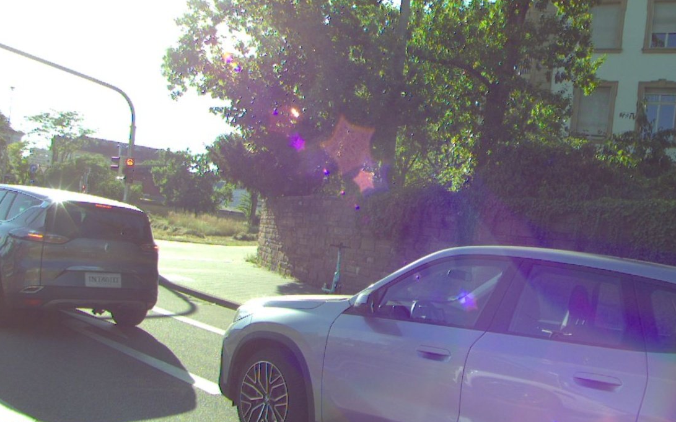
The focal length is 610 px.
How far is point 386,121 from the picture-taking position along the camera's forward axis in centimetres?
1526

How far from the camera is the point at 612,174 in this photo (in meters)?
10.8

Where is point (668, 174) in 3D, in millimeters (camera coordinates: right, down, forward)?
(7201, -779, 12853)

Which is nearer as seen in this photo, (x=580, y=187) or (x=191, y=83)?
(x=580, y=187)

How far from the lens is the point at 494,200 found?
11530 mm

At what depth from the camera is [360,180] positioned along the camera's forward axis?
14966mm

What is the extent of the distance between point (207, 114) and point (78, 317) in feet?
38.0

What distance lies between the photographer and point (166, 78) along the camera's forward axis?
51.9ft

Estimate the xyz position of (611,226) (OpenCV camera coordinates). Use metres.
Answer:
(4.52, 0.23, 9.76)

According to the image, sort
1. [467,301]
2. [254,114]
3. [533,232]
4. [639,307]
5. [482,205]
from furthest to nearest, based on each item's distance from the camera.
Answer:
[254,114], [482,205], [533,232], [467,301], [639,307]

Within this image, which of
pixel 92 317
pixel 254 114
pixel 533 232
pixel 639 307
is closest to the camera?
pixel 639 307

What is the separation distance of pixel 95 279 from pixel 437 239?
286 inches

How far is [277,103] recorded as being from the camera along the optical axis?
19.7 m

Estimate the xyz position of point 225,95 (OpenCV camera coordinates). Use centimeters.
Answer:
(-337, -337, 1923)

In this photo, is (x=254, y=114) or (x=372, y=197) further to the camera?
(x=254, y=114)

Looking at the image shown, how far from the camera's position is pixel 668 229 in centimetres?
902

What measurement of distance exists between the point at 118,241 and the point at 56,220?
720 mm

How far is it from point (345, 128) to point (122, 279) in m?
10.1

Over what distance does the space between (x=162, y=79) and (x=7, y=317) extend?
31.2 feet

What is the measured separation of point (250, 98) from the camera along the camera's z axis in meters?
20.5

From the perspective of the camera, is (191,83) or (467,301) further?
(191,83)

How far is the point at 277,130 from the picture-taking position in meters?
19.5

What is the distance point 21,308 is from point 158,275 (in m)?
1.63
